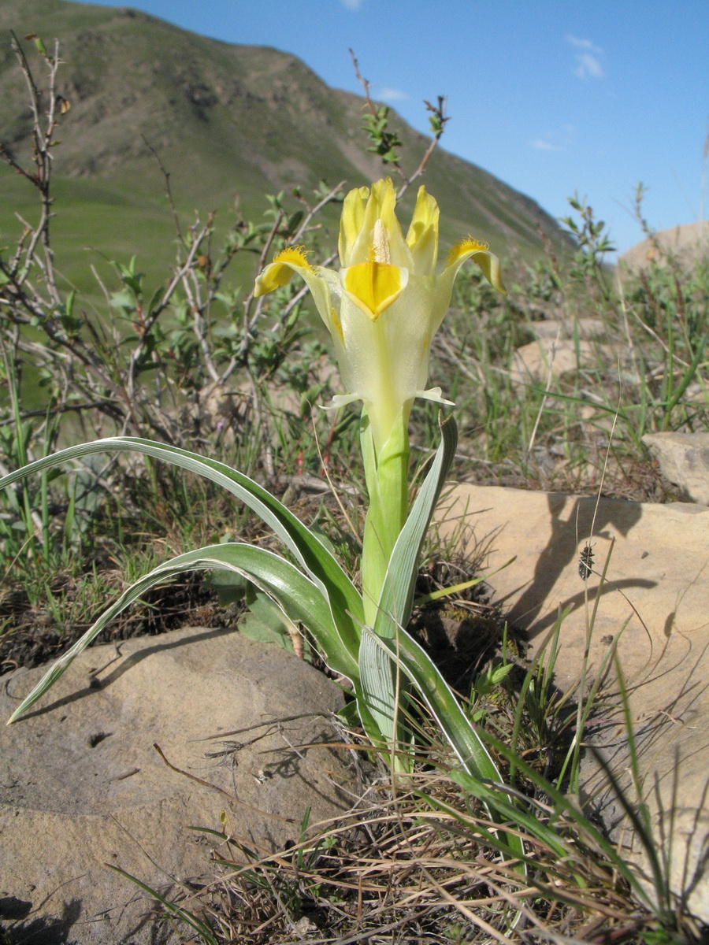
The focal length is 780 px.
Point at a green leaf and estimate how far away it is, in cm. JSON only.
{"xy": [235, 561], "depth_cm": 23.3}
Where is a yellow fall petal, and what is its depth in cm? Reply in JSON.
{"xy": [373, 285], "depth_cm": 19.4}
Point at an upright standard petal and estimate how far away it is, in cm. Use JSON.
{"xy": [424, 235], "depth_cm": 21.4}
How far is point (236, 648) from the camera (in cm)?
27.8
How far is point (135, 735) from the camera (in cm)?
24.8
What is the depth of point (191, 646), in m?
0.278
